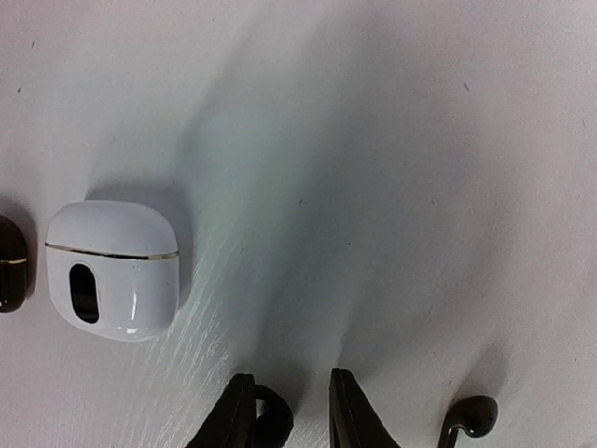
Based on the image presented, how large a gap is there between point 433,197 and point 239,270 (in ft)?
0.207

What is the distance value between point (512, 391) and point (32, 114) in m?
0.234

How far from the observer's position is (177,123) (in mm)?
100

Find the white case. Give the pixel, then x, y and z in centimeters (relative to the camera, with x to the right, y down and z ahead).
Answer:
(112, 269), at (-5.2, 1.3, 8.2)

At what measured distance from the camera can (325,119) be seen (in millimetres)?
93

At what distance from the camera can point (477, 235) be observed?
0.087m

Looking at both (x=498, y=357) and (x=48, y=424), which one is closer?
(x=498, y=357)

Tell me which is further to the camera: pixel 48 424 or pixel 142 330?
pixel 48 424

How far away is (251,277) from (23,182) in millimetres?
120

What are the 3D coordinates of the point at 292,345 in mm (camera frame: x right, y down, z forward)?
(0, 38, 97)

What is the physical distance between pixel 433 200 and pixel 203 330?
84 mm

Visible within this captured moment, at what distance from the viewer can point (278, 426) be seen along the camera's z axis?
0.095 m

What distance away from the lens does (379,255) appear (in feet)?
0.302

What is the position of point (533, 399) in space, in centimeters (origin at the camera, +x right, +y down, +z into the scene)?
(9.1, 6.6, 8.5)

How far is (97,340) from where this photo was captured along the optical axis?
0.358 feet

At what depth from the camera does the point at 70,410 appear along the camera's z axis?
11.6 centimetres

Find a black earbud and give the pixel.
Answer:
(471, 417)

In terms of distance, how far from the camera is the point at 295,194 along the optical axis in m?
0.095
